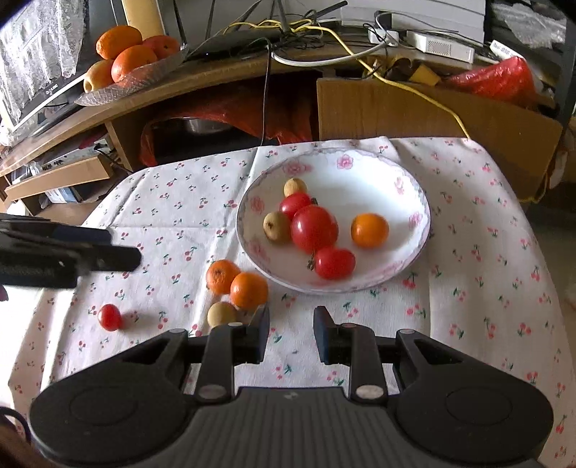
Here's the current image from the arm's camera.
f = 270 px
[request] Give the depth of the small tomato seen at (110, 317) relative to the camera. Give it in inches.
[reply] 8.6
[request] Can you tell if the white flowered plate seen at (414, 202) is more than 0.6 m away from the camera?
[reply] no
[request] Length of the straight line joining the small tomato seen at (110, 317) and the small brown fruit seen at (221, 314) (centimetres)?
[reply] 12.6
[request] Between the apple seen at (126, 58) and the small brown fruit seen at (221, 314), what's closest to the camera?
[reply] small brown fruit
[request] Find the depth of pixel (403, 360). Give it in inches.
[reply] 3.0
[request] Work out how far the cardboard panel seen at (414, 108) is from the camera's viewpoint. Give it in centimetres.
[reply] 30.2
